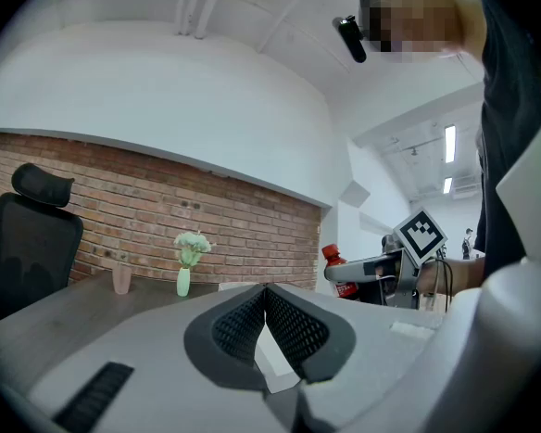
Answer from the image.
Measured from the camera, the farther of the spot at (254, 164) and the spot at (272, 230) is the spot at (272, 230).
Measured from the camera, the farther of the spot at (195, 127) and the spot at (267, 185) is the spot at (267, 185).
Measured from the camera, the farther of the spot at (288, 133) and the spot at (240, 141) is the spot at (288, 133).
The vector from the spot at (267, 185) to the spot at (240, 141) has a length of 0.347 m.
